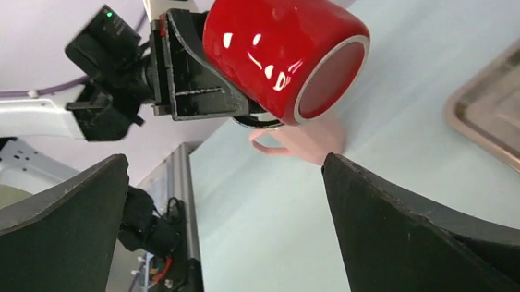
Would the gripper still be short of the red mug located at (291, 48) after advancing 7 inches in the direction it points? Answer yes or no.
no
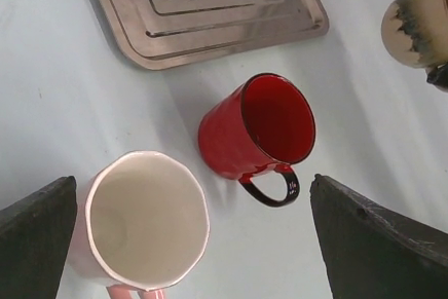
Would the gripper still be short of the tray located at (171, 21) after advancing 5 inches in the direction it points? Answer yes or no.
yes
